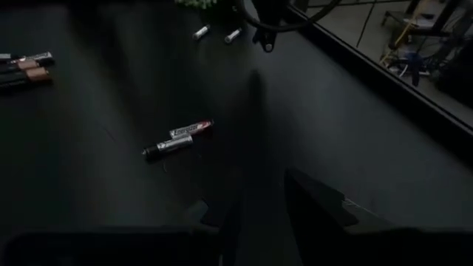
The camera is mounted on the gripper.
remaining end effector advance to the copper-tipped battery at pixel [37, 74]?
A: 35.9 centimetres B: 7.8 centimetres C: 16.8 centimetres
Answer:
C: 16.8 centimetres
how do i move the hand so it points straight at the copper-tipped battery at pixel [37, 74], left/right and up/down
A: 22.8 centimetres right and 2.5 centimetres down B: 22.8 centimetres left and 2.5 centimetres down C: 22.8 centimetres left and 2.5 centimetres up D: 22.8 centimetres right and 2.5 centimetres up
Answer:
C: 22.8 centimetres left and 2.5 centimetres up
Which way must you shift to be aligned with the small silvery cylindrical battery at pixel [160, 148]: left or right?
A: left B: right
Answer:
A: left
